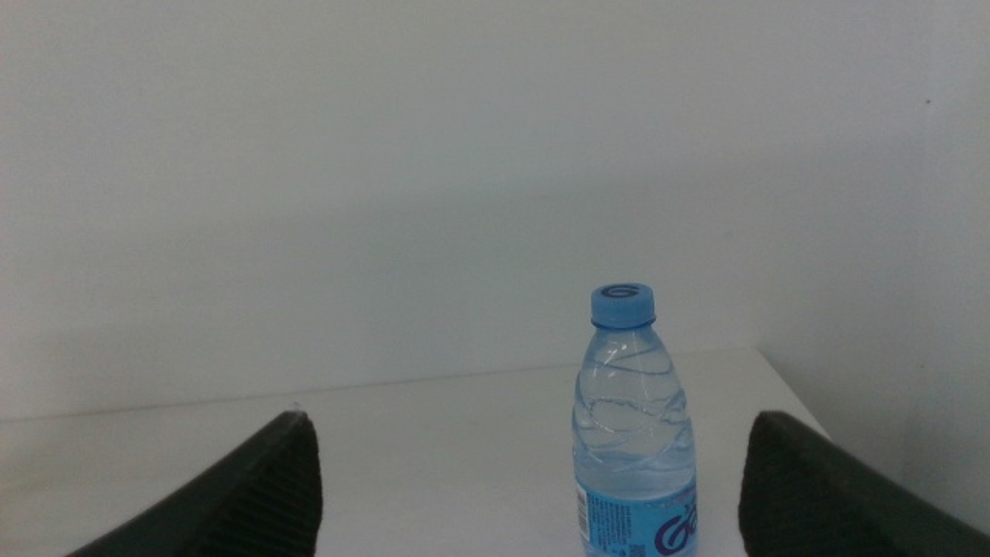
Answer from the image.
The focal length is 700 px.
The bottle: how far in front of the fingers, along the direction the hand points, in cm? A rough figure will do. Format: JSON
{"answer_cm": 21}

How far do I shift left or right to line up with the bottle, in cm? A rough figure will do. Format: JSON Use signs: + is left.
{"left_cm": -6}

